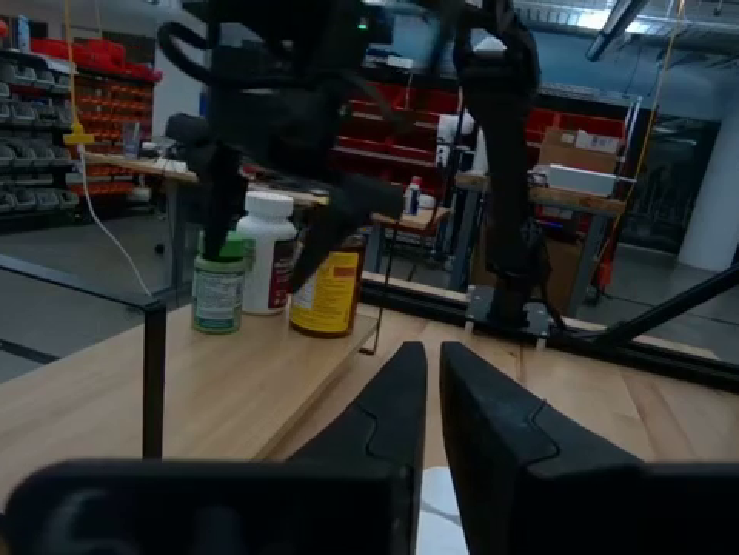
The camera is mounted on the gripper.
What is the depth value of the spot at <240, 170>? Roughly is fine.

Depth: 39 centimeters.

The spot at <673, 248> or the spot at <26, 153>: which one is nearer the camera?

The spot at <26, 153>, it seems.

Given the spot at <8, 147> and the spot at <602, 76>, return the one farther from the camera.

Farther: the spot at <602, 76>

Compare the depth of the spot at <105, 159> and the spot at <317, 383>; which is closer to the camera?

The spot at <317, 383> is nearer the lens.

